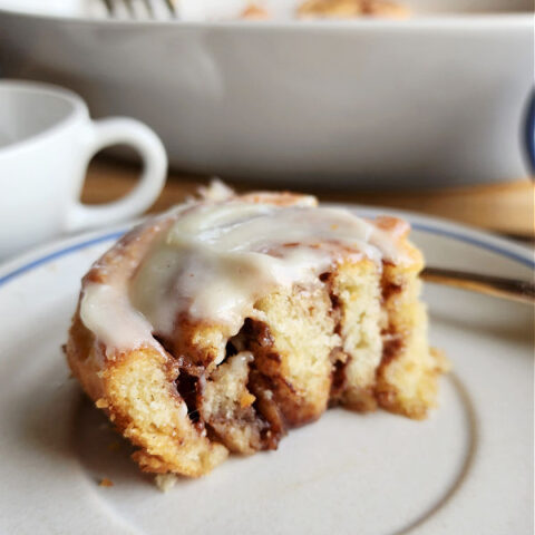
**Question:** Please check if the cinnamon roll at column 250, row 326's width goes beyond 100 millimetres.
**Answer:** Nope.

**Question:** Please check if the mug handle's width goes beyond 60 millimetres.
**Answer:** Nope.

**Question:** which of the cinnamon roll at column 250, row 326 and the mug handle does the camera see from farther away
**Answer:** The mug handle.

